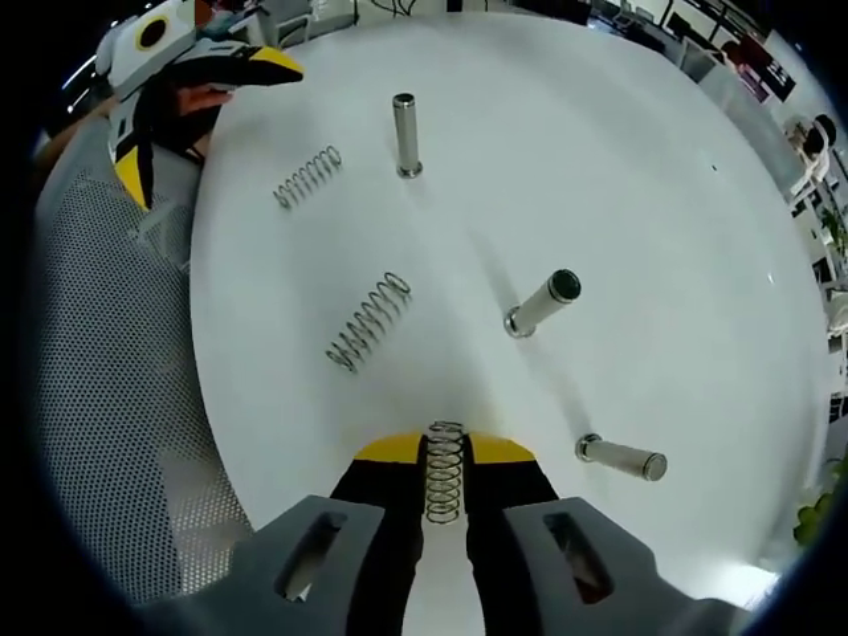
Guess the length of the spring located at (380, 310). [centimeters]
Around 5.4 cm, longest side.
will need to grip the spring located at (380, 310), how wide is it
[centimeters]
Around 1.9 cm across.
If I'm looking through this camera, how far away is the spring located at (380, 310) in centimeters?
14.3 cm.
